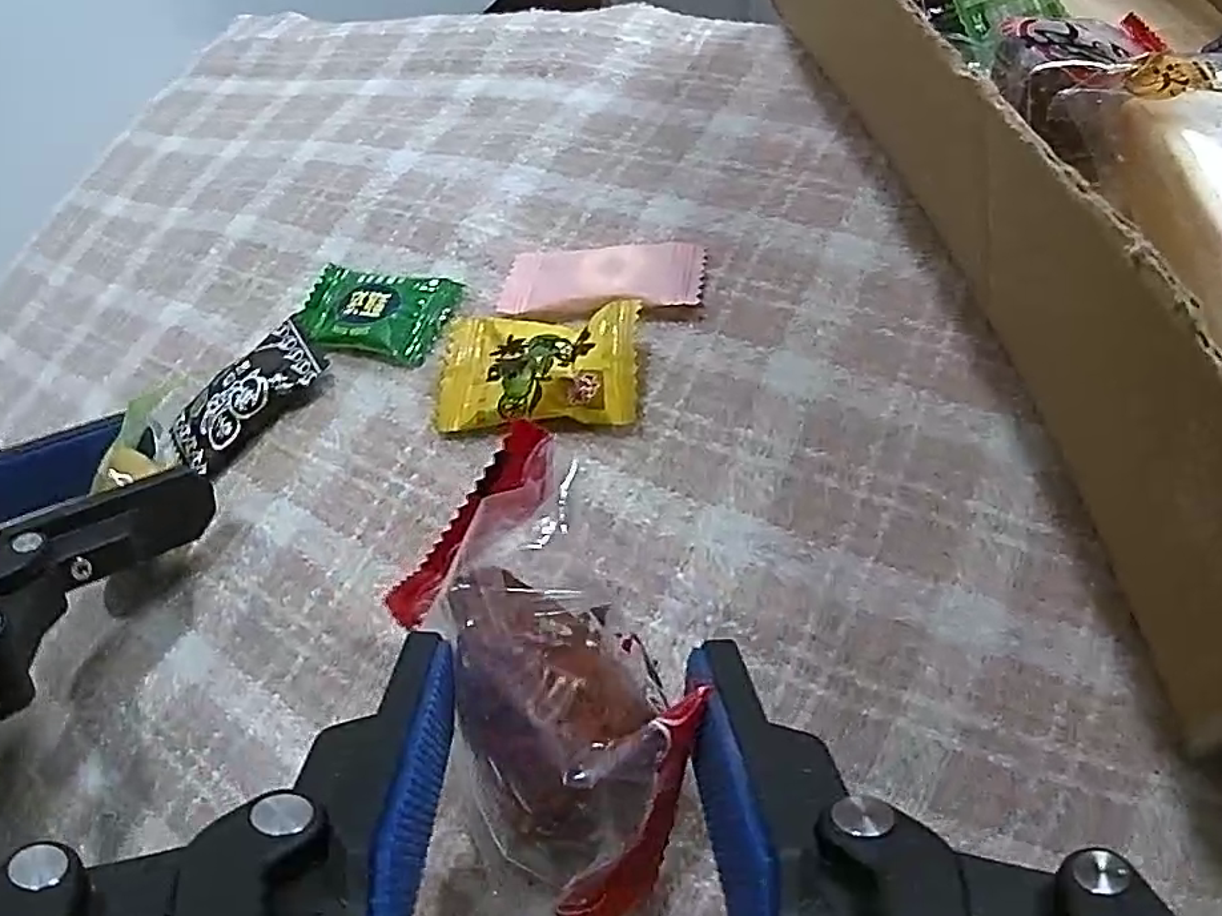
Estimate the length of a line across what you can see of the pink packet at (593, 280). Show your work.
Real size ≈ 4.9 cm
Edges: (503, 287), (702, 272)
Size in pixels = √((702 − 503)² + (287 − 272)²) = 200 px
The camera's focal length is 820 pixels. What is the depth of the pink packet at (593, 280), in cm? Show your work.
Depth = focal length × real size ÷ size in pixels = 820 × 4.9 ÷ 200 = 20.1 cm
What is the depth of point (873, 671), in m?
0.13
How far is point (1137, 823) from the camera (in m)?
0.10
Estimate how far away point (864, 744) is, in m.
0.13
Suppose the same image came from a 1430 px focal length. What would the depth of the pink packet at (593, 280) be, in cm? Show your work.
Depth = focal length × real size ÷ size in pixels = 1430 × 4.9 ÷ 200 = 35.0 cm
